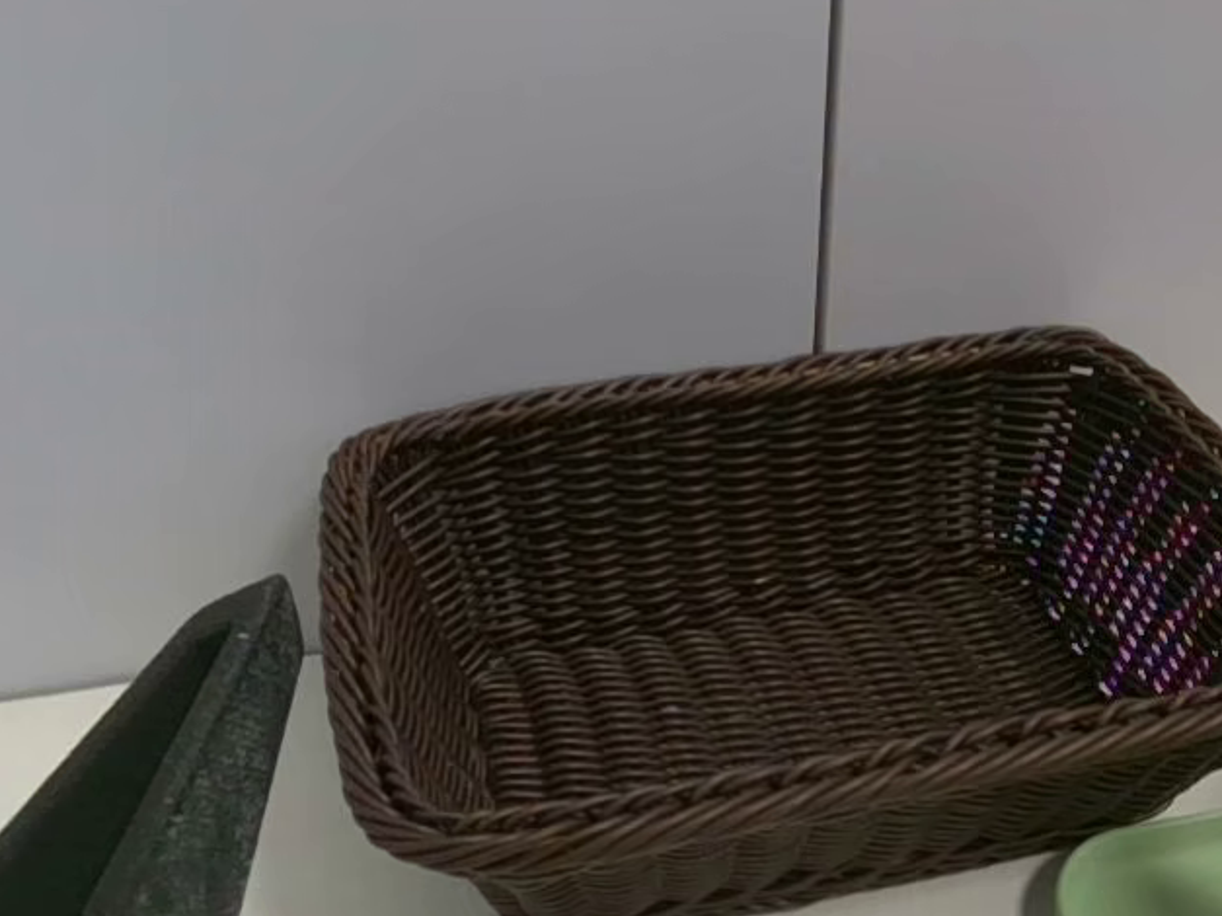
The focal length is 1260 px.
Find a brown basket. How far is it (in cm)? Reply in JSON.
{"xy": [784, 620], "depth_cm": 49.8}
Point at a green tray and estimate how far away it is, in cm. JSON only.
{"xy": [1189, 897], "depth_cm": 40.4}
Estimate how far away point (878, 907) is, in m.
0.411
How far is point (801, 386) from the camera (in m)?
0.453
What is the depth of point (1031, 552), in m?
0.501
